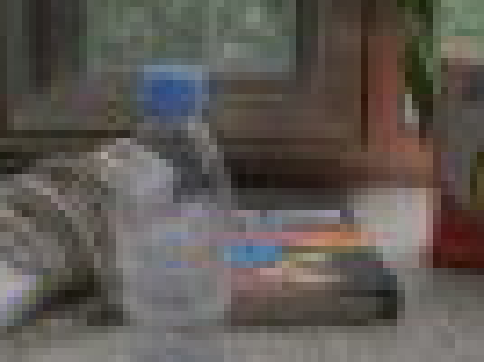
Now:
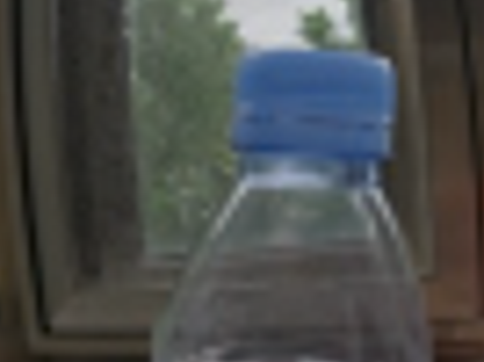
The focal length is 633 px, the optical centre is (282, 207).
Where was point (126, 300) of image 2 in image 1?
[70, 106]
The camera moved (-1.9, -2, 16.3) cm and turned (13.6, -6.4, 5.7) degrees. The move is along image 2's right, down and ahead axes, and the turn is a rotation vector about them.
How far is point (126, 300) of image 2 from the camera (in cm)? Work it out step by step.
Match in image 1: (70, 106)
Lens distortion: too large to triangulate
Depth by eye ≈ 76.4 cm
